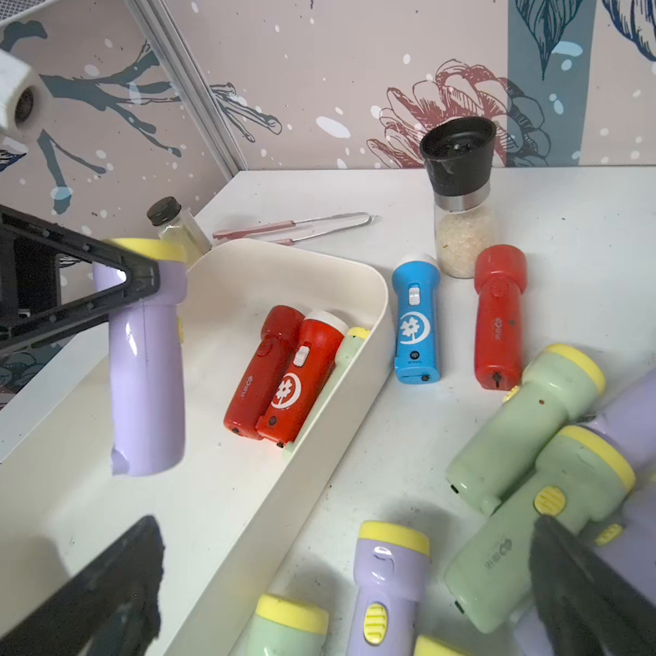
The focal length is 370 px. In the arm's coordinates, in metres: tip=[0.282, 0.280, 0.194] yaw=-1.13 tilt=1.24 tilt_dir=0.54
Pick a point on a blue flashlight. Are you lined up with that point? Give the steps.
Blue flashlight: pixel (416, 276)
Where the gripper would land if lowered straight down: (436, 630)
Error right in the image ≈ 0.027 m (measured in the arm's xy plane; from this camera angle, the point appears left of the landing spot)
Error up in the image ≈ 0.243 m
Image right, in the arm's axes = (cos(yaw), sin(yaw)) = (cos(-1.13), sin(-1.13)) = (0.427, -0.904)
Image up, in the arm's axes = (-sin(yaw), cos(yaw)) = (0.904, 0.427)
Move = error right × image right + error up × image up = 0.027 × (0.427, -0.904) + 0.243 × (0.904, 0.427) = (0.231, 0.079) m
Goal = tip + move = (0.282, 0.280) + (0.231, 0.079) = (0.513, 0.359) m
Length of the move = √(0.231² + 0.079²) = 0.244 m
Lined up (within 0.02 m)? 0.244 ≥ 0.02, so no
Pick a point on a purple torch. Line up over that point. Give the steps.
Purple torch: pixel (143, 324)
Where the gripper would land if lowered straight down: (436, 630)
Error right in the image ≈ -0.107 m
Error up in the image ≈ 0.098 m
Image right, in the arm's axes = (cos(yaw), sin(yaw)) = (cos(-1.13), sin(-1.13)) = (0.427, -0.904)
Image up, in the arm's axes = (-sin(yaw), cos(yaw)) = (0.904, 0.427)
Move = error right × image right + error up × image up = -0.107 × (0.427, -0.904) + 0.098 × (0.904, 0.427) = (0.043, 0.139) m
Goal = tip + move = (0.282, 0.280) + (0.043, 0.139) = (0.325, 0.419) m
Length of the move = √(0.043² + 0.139²) = 0.145 m
Already lined up (within 0.02 m)? 0.145 ≥ 0.02, so no
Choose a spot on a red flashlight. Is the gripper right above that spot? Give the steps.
Red flashlight: pixel (500, 281)
Where the gripper would land if lowered straight down: (436, 630)
Error right in the image ≈ 0.096 m
Error up in the image ≈ 0.215 m
Image right, in the arm's axes = (cos(yaw), sin(yaw)) = (cos(-1.13), sin(-1.13)) = (0.427, -0.904)
Image up, in the arm's axes = (-sin(yaw), cos(yaw)) = (0.904, 0.427)
Move = error right × image right + error up × image up = 0.096 × (0.427, -0.904) + 0.215 × (0.904, 0.427) = (0.235, 0.005) m
Goal = tip + move = (0.282, 0.280) + (0.235, 0.005) = (0.517, 0.285) m
Length of the move = √(0.235² + 0.005²) = 0.235 m
Lined up (within 0.02 m)? 0.235 ≥ 0.02, so no
